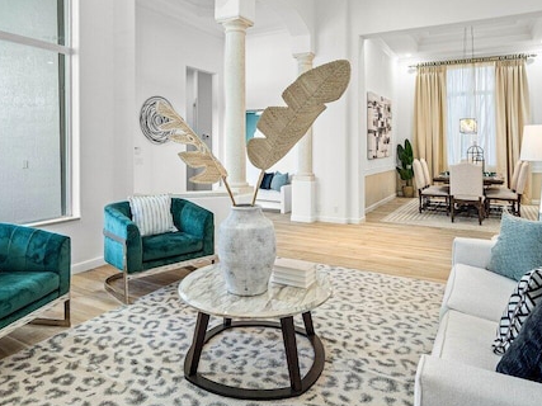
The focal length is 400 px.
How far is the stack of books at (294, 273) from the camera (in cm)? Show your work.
Opposite edges: (272, 269), (315, 277)
Physical size: about 23.2 cm
Size in the image = sqrt((315 - 272)^2 + (277 - 269)^2) = 44 px
Depth = focal length * physical size / size in the image = 400 * 23.2 / 44 = 210.9 cm
